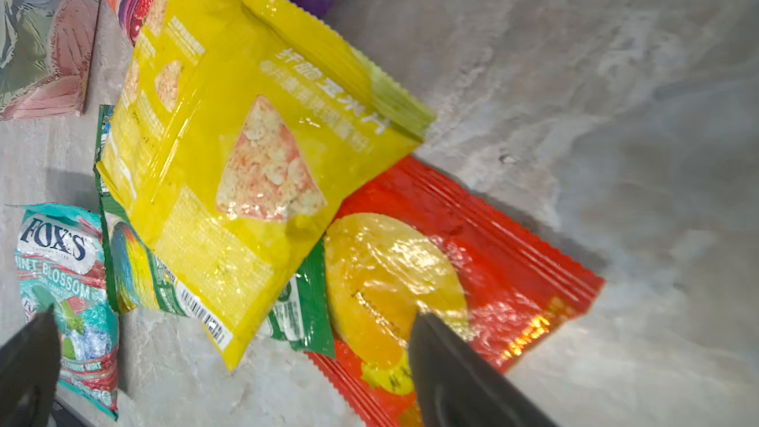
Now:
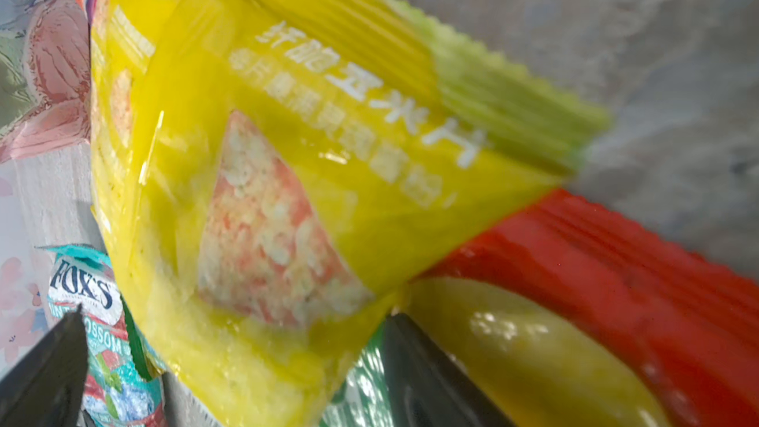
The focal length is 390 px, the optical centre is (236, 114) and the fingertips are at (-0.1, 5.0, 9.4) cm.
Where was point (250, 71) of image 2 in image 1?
[272, 74]
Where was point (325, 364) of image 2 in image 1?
[291, 247]
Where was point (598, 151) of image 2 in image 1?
[445, 145]
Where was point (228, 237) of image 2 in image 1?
[243, 170]
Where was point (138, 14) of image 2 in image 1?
[193, 25]
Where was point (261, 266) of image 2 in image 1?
[264, 186]
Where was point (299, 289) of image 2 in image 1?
[287, 196]
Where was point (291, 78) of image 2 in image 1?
[296, 81]
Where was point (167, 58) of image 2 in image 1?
[215, 57]
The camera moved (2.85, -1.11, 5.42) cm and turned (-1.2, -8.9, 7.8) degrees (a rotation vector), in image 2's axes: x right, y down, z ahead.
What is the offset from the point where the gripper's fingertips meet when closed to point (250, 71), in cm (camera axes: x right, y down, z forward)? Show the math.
In image 1: (272, 74)
Lens distortion: small
Without the rotation = (272, 74) rotated by (1.2, 8.9, -7.8) degrees = (328, 56)
Parallax in x = 328 - 250 = 78 px
Pixels from centre = 328 - 236 = 92 px
Depth = (focal length * move right - pixels from centre * move ahead) / parallax = (390 * 2.85 - 92 * 5.42) / 78 = (1111.5 - 498.64) / 78 = 612.86 / 78 = 7.9 cm
Right of the camera = (x - centre x) * depth / focal length = (250 - 236) * 7.9 / 390 = 0.3 cm
Down from the camera = (y - centre y) * depth / focal length = (71 - 114) * 7.9 / 390 = -0.9 cm
From the fingertips = (right, down, depth) - fingertips = (0.3, -0.9, 7.9) - (-0.1, 5.0, 9.4) = (0.4, -5.9, -1.5) cm
Between the fingers? no
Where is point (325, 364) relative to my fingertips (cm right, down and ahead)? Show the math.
In image 1: (291, 247)
Lens distortion: small
Without the rotation = (291, 247) rotated by (1.2, 8.9, -7.8) degrees = (372, 230)
Parallax in y = 230 - 364 = -134 px
Pixels from centre = 230 - 114 = 116 px
Depth = (focal length * move down - pixels from centre * move ahead) / parallax = (390 * (-1.11) - 116 * 5.42) / (-134) = (-432.9 - 628.72) / (-134) = -1061.62 / (-134) = 7.9 cm
Right of the camera ~ 1.8 cm
Down from the camera ~ 4.8 cm
From the fingertips = (right, down, depth) - fingertips = (1.8, 4.8, 7.9) - (-0.1, 5.0, 9.4) = (1.9, -0.2, -1.5) cm
Between the fingers? yes
